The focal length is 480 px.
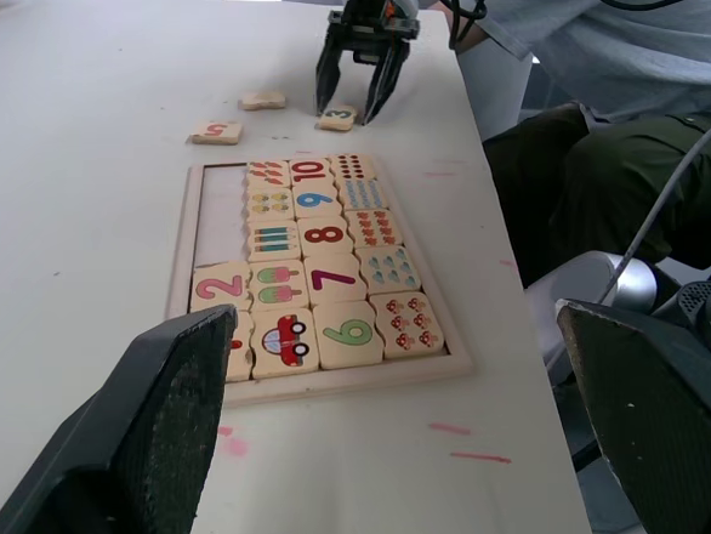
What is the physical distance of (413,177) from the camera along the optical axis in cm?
33.3

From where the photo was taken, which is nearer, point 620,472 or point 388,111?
point 620,472

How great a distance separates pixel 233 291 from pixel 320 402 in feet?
0.234

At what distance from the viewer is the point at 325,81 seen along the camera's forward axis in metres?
0.407

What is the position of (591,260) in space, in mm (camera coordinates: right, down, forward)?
(240, -7, 486)

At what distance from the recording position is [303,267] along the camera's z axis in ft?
0.807

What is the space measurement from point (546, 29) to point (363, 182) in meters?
0.501

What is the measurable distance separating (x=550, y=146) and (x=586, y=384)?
2.722 feet

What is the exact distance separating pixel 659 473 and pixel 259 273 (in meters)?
0.196

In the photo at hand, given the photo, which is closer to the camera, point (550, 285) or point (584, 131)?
point (550, 285)

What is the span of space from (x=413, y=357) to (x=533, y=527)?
0.254 feet

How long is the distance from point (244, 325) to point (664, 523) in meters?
0.170

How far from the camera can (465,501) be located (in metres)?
0.163

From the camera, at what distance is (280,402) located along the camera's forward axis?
190mm

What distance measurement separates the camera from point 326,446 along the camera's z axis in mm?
176

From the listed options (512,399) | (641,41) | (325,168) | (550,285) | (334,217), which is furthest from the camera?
(641,41)

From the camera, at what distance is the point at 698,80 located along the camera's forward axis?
0.690 meters

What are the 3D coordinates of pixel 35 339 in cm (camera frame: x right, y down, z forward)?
(-14.0, 3.2, 20.7)

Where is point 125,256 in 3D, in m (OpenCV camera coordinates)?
(-0.123, -0.005, 0.253)

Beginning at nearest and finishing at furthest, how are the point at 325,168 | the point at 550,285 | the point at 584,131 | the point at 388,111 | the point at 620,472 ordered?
the point at 620,472, the point at 325,168, the point at 388,111, the point at 550,285, the point at 584,131

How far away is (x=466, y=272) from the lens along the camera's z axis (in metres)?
0.257

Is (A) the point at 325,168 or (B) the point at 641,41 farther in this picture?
(B) the point at 641,41

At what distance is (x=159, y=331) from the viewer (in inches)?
3.01
